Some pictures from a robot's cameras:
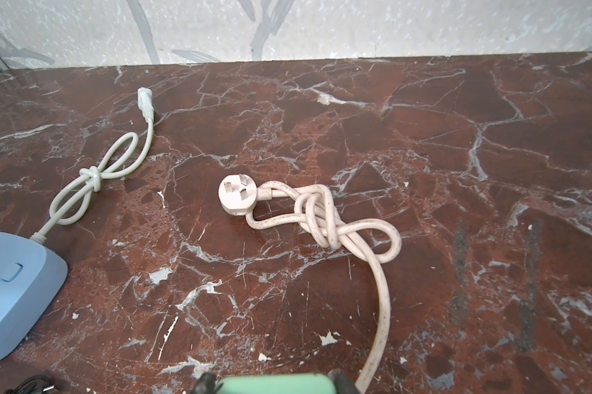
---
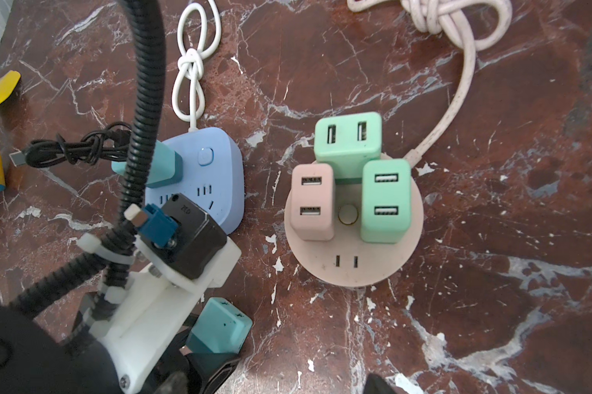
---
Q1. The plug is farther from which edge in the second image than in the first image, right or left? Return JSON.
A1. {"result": "left"}

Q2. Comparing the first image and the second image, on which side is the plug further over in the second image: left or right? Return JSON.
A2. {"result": "right"}

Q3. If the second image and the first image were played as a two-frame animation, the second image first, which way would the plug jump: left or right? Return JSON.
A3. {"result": "left"}

